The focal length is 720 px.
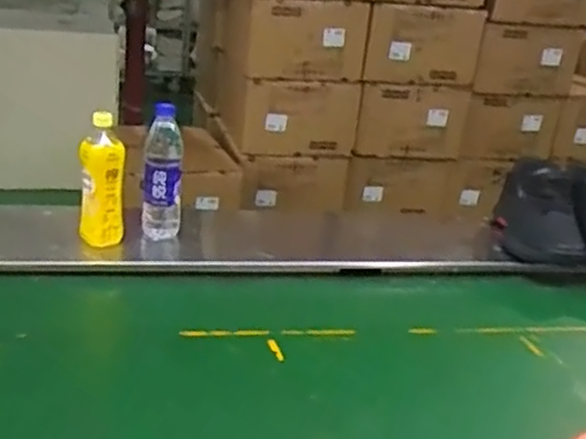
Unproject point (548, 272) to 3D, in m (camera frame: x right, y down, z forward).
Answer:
(0.460, 0.096, 1.360)

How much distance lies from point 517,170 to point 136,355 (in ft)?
2.748

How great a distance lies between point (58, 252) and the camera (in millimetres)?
1113

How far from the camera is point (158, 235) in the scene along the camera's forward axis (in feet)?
4.080

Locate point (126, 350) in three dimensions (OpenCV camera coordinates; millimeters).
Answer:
(-257, 203, 1090)

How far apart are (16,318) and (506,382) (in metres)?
0.701

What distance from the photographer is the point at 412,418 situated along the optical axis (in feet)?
2.929

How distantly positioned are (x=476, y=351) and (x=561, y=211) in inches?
15.16

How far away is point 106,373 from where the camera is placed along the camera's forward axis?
3.494ft

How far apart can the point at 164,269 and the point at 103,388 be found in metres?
0.209

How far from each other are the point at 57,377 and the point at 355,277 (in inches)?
20.81

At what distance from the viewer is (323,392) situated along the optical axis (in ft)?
2.900

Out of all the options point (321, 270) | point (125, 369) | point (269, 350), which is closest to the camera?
point (269, 350)

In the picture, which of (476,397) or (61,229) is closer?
(476,397)

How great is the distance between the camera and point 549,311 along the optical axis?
1.306 meters

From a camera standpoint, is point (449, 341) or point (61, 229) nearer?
point (449, 341)

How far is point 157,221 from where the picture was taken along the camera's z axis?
1.229 m

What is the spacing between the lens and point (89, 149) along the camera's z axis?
1132mm

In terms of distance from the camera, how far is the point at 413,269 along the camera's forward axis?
1.327m

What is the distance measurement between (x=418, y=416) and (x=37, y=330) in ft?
1.774

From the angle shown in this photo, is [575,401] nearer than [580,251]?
Yes

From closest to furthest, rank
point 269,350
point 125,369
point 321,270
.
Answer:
point 269,350 < point 125,369 < point 321,270

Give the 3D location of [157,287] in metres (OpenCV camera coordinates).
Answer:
(-0.217, 0.108, 1.137)
